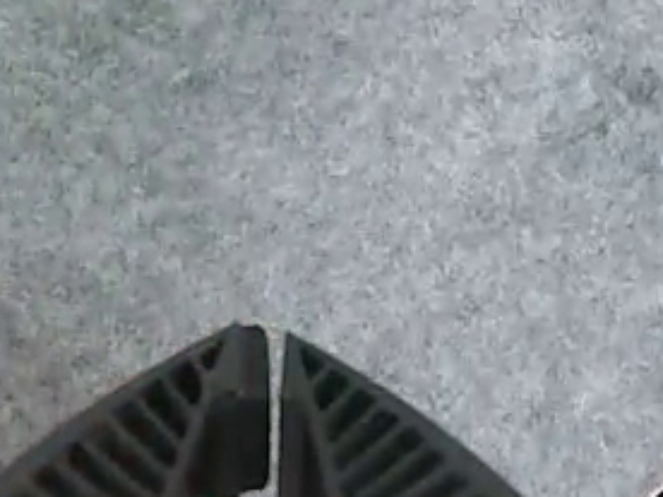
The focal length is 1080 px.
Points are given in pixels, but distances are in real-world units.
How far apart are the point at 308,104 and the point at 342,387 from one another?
17.6 cm

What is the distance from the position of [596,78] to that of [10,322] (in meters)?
0.177

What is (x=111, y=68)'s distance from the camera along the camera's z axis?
27.9cm

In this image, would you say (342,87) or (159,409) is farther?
(342,87)

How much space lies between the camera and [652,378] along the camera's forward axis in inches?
12.49

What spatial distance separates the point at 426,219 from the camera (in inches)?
11.85

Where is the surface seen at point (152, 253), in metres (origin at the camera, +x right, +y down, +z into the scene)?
(-0.046, 0.001, 0.281)

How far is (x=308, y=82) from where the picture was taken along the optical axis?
0.293m

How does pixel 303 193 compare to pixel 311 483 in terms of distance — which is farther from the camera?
pixel 303 193

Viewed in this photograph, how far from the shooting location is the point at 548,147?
0.310m

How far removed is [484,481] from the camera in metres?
0.105

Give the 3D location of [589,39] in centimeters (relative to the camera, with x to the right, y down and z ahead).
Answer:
(7.6, -6.1, 31.4)

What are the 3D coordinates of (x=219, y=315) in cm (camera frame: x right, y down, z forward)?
(-2.9, 1.8, 28.6)

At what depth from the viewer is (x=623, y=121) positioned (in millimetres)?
316

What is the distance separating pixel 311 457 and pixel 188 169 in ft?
0.579

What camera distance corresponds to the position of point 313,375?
5.08 inches

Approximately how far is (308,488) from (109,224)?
0.565 feet

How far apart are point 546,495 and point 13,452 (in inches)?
5.70

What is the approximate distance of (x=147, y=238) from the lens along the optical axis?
28.1 centimetres

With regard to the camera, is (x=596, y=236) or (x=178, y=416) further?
(x=596, y=236)

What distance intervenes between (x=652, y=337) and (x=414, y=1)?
120 mm
